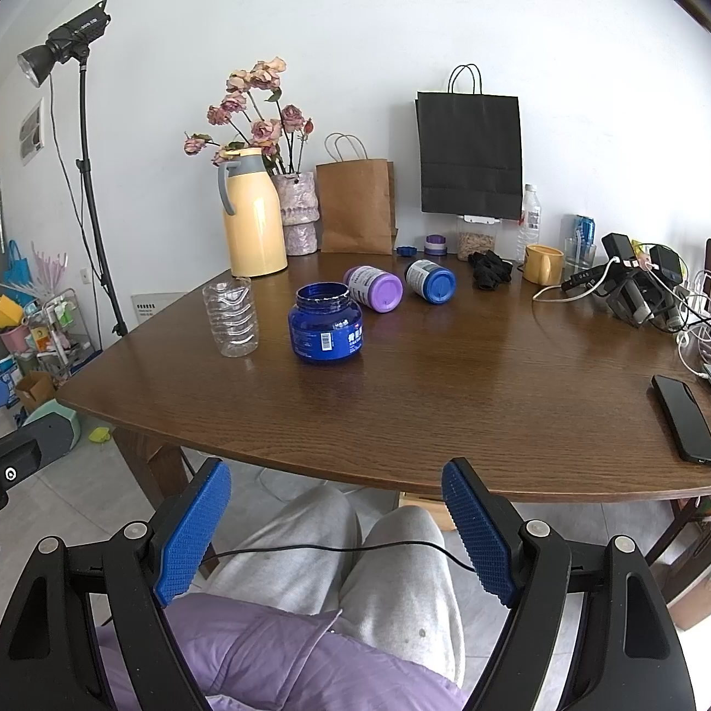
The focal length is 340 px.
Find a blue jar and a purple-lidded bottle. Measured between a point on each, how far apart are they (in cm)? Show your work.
Blue jar: at (325, 322), depth ≈ 36.8 cm
Purple-lidded bottle: at (373, 287), depth ≈ 48.6 cm
Offset across the image ≈ 9.7 cm
Depth offset = 48.6 - 36.8 = 11.8 cm
Straight-line distance = sqrt(offset across the image^2 + depth offset^2) = sqrt(9.7^2 + 11.8^2) = 15.3 cm
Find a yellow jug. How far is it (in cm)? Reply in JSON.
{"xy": [252, 210], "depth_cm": 66.6}
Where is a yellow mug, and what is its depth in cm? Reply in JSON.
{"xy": [543, 262], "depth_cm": 58.2}
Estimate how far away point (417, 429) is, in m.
0.299
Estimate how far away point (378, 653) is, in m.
0.211
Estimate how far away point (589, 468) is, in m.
0.228
